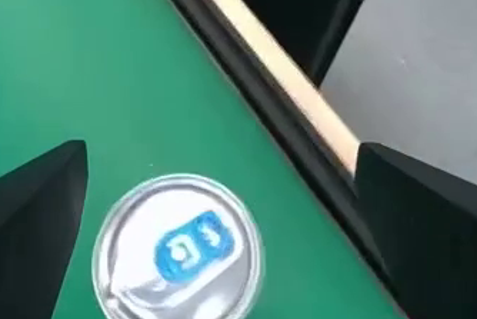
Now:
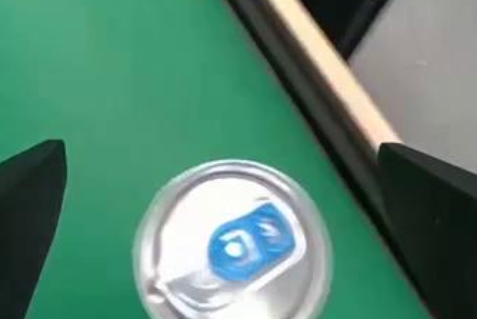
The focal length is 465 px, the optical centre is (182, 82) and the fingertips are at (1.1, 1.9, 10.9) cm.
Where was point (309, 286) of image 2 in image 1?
[245, 285]
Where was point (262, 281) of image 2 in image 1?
[202, 281]
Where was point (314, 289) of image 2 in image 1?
[250, 287]
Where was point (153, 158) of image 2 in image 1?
[125, 174]
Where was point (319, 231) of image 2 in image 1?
[255, 235]
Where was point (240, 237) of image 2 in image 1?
[183, 243]
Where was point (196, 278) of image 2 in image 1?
[146, 281]
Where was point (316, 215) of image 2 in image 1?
[252, 221]
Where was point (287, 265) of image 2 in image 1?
[225, 266]
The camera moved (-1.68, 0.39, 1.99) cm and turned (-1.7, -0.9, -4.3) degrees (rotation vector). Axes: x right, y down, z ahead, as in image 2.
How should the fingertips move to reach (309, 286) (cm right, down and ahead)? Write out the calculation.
Match in image 1: (245, 285)
Lens distortion: small
Without the rotation = (245, 285) rotated by (1.7, 0.9, 4.3) degrees = (237, 274)
Parallax in x = 237 - 309 = -72 px
Pixels from centre = 237 - 182 = 55 px
Depth = (focal length · move right - pixels from centre · move ahead) / parallax = (465 · (-1.68) - 55 · 1.99) / (-72) = (-781.2 - 109.45) / (-72) = -890.65 / (-72) = 12.4 cm
Right of the camera = (x - centre x) · depth / focal length = (309 - 182) · 12.4 / 465 = 3.4 cm
Down from the camera = (y - centre y) · depth / focal length = (286 - 82) · 12.4 / 465 = 5.4 cm
Offset = (right, down, depth) - fingertips = (3.4, 5.4, 12.4) - (1.1, 1.9, 10.9) = (2.3, 3.5, 1.5) cm
Between the fingers? no
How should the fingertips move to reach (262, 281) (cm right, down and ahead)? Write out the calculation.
Match in image 1: (202, 281)
Lens distortion: small
Without the rotation = (202, 281) rotated by (1.7, 0.9, 4.3) degrees = (195, 266)
Parallax in x = 195 - 262 = -67 px
Pixels from centre = 195 - 182 = 13 px
Depth = (focal length · move right - pixels from centre · move ahead) / parallax = (465 · (-1.68) - 13 · 1.99) / (-67) = (-781.2 - 25.87) / (-67) = -807.07 / (-67) = 12.0 cm
Right of the camera = (x - centre x) · depth / focal length = (262 - 182) · 12.0 / 465 = 2.1 cm
Down from the camera = (y - centre y) · depth / focal length = (281 - 82) · 12.0 / 465 = 5.1 cm
Offset = (right, down, depth) - fingertips = (2.1, 5.1, 12.0) - (1.1, 1.9, 10.9) = (1.0, 3.2, 1.1) cm
Between the fingers? no
